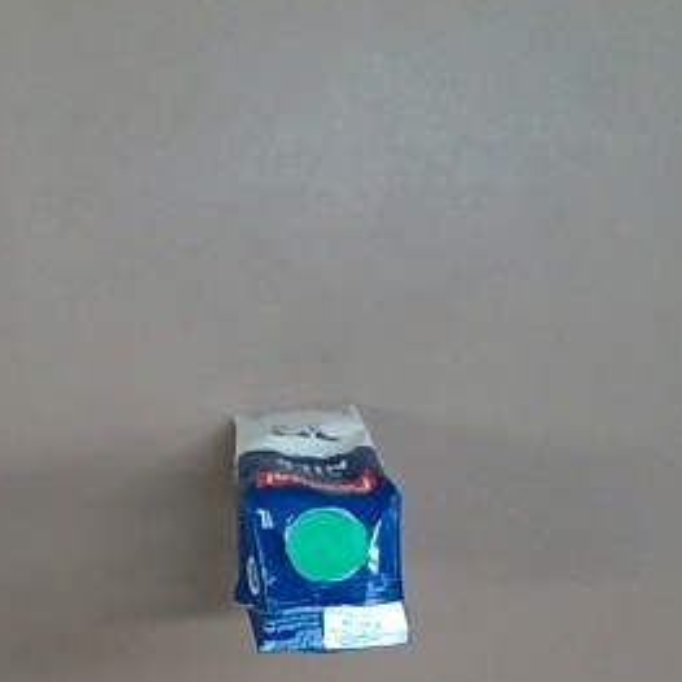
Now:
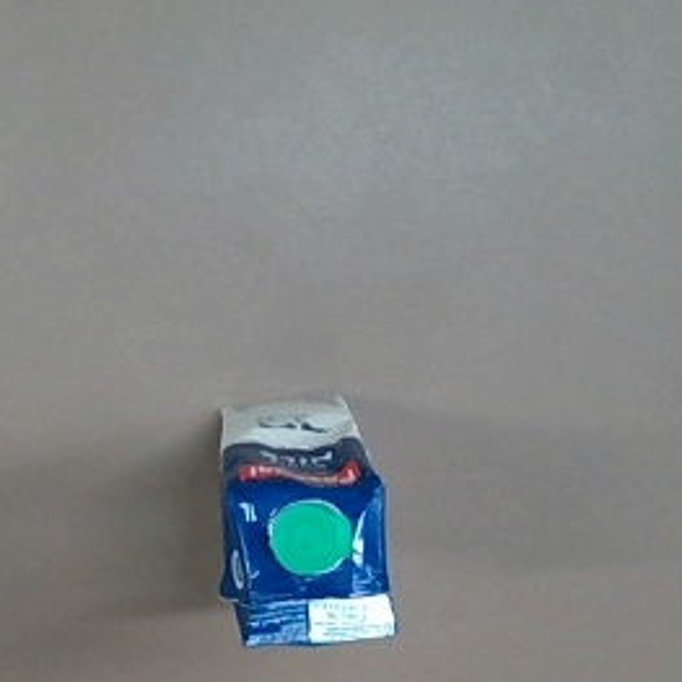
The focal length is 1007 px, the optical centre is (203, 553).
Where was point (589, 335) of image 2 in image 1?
[600, 349]
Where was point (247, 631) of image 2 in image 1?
[262, 637]
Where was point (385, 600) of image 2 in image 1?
[398, 608]
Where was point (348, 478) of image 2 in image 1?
[364, 486]
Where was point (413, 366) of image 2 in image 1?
[425, 377]
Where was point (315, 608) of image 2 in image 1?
[329, 614]
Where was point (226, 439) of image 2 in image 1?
[241, 446]
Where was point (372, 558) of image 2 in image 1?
[387, 566]
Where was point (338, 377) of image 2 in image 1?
[350, 386]
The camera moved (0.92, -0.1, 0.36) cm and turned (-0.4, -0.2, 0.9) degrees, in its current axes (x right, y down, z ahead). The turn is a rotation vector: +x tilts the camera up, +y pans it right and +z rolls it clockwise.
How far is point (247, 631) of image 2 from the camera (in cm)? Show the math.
Match in image 1: (262, 637)
Lens distortion: small
Corrected for the turn = (262, 637) rotated by (0.4, 0.2, -0.9) degrees = (267, 629)
Shift in x = 267 - 247 = 20 px
Pixels from centre = 267 - 203 = 64 px
Depth = (focal length × move right - pixels from centre × move ahead) / shift = (1007 × 0.92 - 64 × 0.36) / 20 = (926.44 - 23.04) / 20 = 903.4 / 20 = 45.2 cm
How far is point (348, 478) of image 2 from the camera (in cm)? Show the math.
Match in image 1: (364, 486)
Lens distortion: small
Corrected for the turn = (364, 486) rotated by (0.4, 0.2, -0.9) degrees = (367, 476)
Shift in x = 367 - 348 = 19 px
Pixels from centre = 367 - 203 = 164 px
Depth = (focal length × move right - pixels from centre × move ahead) / shift = (1007 × 0.92 - 164 × 0.36) / 19 = (926.44 - 59.04) / 19 = 867.4 / 19 = 45.7 cm
